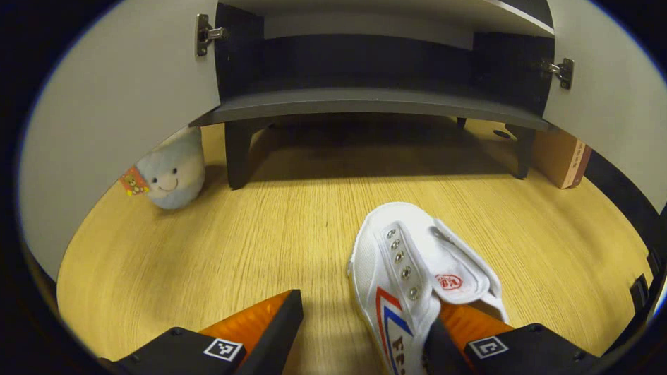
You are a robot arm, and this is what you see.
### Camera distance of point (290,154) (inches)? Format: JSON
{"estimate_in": 14.8}

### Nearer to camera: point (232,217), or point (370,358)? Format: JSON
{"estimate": "point (370,358)"}

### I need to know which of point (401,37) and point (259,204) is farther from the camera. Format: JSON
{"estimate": "point (401,37)"}

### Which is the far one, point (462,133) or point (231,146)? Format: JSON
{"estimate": "point (462,133)"}

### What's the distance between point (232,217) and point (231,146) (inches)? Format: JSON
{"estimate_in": 4.1}

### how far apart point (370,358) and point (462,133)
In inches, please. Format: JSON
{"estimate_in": 20.1}

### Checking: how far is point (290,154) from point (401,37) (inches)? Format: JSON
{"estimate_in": 15.6}

